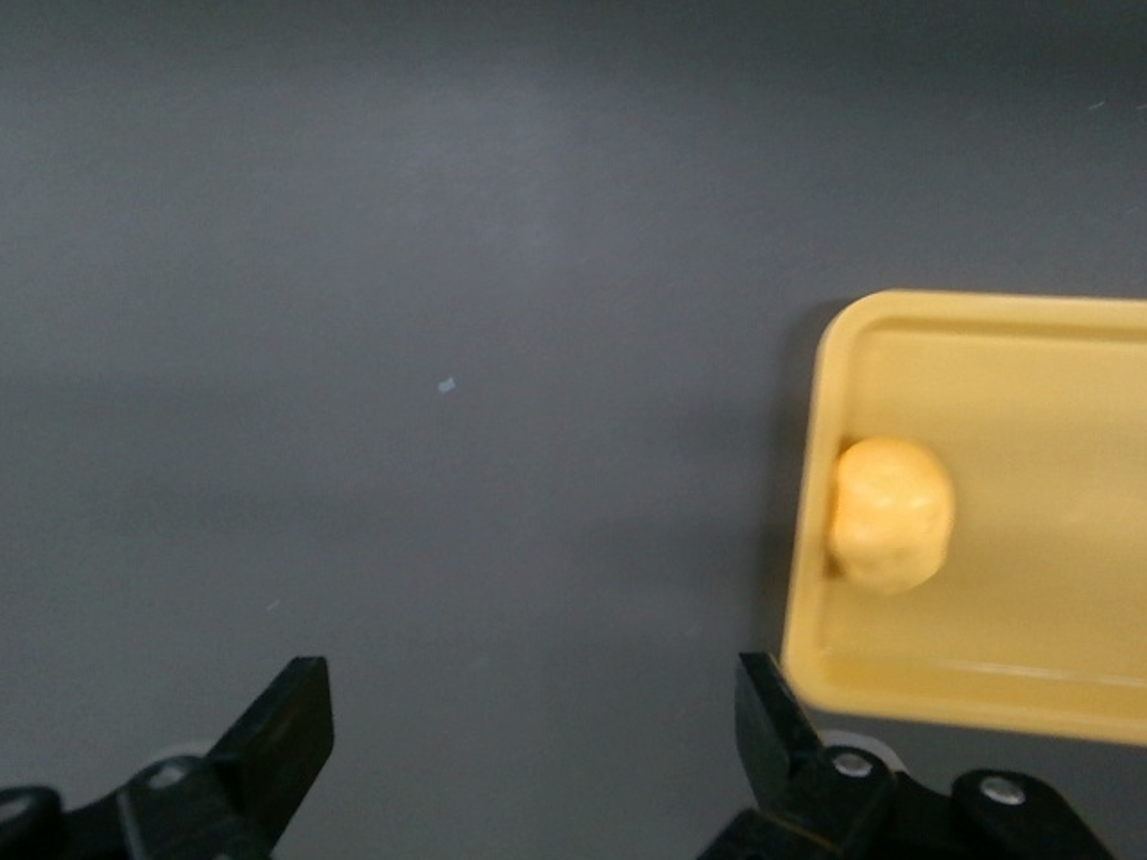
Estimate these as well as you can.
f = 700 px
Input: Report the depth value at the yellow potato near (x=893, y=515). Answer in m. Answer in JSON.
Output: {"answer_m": 0.38}
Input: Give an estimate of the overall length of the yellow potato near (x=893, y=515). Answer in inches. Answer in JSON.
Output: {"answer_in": 4}
